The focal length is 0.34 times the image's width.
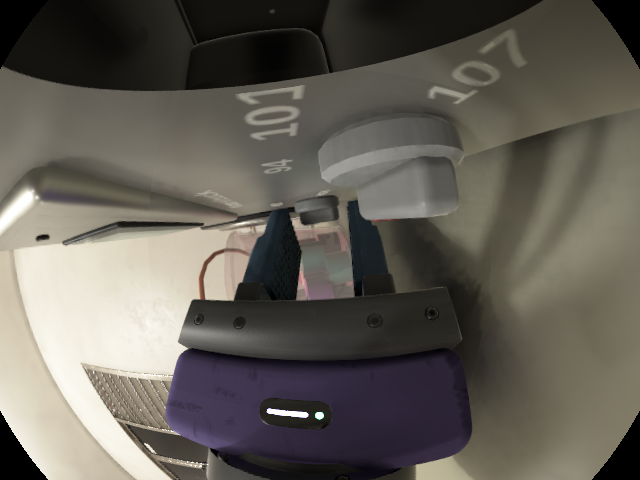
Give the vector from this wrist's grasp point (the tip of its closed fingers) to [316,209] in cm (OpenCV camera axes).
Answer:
(-0.3, -0.9, -2.0)

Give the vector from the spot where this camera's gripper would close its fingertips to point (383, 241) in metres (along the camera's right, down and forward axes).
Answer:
(0.042, 0.008, 0.014)

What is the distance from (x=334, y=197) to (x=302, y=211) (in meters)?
0.018

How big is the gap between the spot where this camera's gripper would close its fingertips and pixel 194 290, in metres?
0.597

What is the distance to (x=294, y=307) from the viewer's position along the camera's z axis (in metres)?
0.067

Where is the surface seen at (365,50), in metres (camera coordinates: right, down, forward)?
(0.027, -0.111, 0.092)

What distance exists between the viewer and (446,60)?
1.2cm

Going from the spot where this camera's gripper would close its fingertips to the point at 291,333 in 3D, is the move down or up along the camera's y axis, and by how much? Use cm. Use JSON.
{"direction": "down", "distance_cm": 3.4}

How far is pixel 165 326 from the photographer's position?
554 mm

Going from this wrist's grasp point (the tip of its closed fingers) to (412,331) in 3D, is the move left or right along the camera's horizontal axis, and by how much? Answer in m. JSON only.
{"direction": "right", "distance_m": 0.025}

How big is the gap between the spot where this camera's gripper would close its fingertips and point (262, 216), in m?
0.047

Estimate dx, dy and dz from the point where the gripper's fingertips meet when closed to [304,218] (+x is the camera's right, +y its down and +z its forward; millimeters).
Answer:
(-10, -5, -14)

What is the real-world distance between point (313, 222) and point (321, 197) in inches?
0.64

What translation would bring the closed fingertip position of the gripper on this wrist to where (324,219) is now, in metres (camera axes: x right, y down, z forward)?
(0.001, -0.004, -0.021)

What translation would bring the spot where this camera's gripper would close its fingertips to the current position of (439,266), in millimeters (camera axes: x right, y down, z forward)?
(52, 18, -43)

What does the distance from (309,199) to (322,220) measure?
0.044ft

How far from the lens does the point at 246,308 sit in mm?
69

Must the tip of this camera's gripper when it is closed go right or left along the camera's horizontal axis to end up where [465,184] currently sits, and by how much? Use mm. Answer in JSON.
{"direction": "right", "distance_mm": 51}

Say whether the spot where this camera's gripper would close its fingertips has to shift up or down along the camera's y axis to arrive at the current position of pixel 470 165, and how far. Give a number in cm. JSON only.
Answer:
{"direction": "up", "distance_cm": 1.9}

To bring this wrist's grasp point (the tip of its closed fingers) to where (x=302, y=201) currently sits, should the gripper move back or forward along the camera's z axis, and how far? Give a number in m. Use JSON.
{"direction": "back", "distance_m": 0.025}
